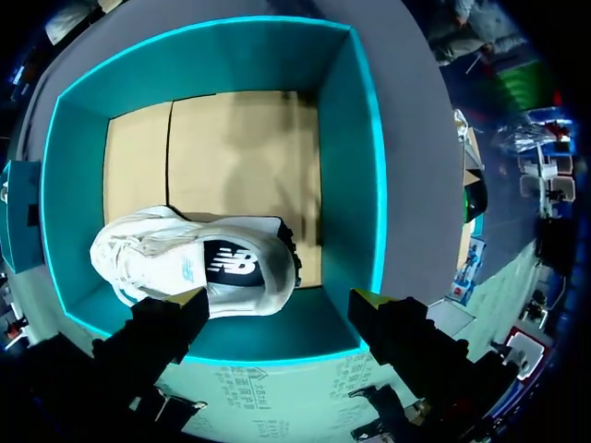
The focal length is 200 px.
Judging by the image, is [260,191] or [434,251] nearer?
[260,191]

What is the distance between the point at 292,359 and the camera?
0.13m

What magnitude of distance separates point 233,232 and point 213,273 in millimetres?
73

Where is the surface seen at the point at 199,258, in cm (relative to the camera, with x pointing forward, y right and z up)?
(15.6, -7.9, -3.3)

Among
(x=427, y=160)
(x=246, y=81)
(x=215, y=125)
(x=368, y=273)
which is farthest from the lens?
(x=427, y=160)

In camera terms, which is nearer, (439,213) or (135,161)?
(135,161)

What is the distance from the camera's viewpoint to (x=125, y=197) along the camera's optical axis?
0.722 ft

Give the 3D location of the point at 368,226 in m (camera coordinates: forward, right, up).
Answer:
(0.135, 0.058, -0.004)

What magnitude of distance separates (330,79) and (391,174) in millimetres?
172

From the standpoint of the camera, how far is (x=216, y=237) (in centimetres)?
15.8

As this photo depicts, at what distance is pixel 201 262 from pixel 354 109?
0.606ft

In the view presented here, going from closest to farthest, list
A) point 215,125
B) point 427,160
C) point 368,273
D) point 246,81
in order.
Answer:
point 368,273
point 246,81
point 215,125
point 427,160

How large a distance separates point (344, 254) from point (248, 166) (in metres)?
0.16

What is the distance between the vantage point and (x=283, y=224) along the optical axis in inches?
9.73

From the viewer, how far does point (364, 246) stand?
14.2 centimetres

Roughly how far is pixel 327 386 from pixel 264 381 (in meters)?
0.53

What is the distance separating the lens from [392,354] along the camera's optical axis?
0.06 meters

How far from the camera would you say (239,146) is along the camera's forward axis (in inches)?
9.27

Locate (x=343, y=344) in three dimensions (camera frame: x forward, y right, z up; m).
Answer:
(0.142, 0.048, -0.109)

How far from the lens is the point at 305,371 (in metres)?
1.15

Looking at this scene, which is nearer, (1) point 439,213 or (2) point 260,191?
(2) point 260,191

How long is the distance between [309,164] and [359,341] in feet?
0.69

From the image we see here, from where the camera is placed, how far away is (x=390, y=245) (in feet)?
0.92
